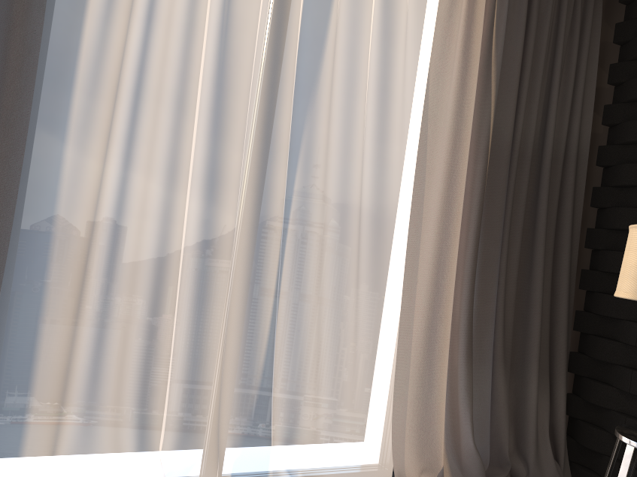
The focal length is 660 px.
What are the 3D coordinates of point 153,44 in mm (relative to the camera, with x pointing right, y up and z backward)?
(-536, 637, -2224)

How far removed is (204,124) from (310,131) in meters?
0.40

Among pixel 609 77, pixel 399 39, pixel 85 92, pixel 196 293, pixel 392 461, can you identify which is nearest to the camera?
pixel 85 92

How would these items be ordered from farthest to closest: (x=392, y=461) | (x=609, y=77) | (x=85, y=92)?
(x=609, y=77) → (x=392, y=461) → (x=85, y=92)

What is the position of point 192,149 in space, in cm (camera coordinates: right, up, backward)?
(-42, 30, -229)

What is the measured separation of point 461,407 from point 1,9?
218 centimetres

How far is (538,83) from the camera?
3.01m

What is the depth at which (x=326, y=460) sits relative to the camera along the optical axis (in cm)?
270

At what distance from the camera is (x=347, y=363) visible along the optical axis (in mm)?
2667

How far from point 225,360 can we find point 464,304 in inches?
40.0

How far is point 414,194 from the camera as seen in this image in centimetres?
276

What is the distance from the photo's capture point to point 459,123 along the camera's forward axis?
2.81 m

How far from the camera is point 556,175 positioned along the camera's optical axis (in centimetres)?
309

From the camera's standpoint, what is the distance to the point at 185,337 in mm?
2413

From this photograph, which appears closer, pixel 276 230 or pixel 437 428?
pixel 276 230

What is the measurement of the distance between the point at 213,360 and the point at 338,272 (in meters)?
0.60

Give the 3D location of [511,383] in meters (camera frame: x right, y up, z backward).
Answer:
(0.90, -0.67, -3.01)

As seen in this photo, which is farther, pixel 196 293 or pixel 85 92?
pixel 196 293

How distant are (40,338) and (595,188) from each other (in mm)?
2428

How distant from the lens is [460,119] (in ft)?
9.22

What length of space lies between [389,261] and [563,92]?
1.26 meters

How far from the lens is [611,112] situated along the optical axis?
3031 mm

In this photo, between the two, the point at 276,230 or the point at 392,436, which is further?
the point at 392,436
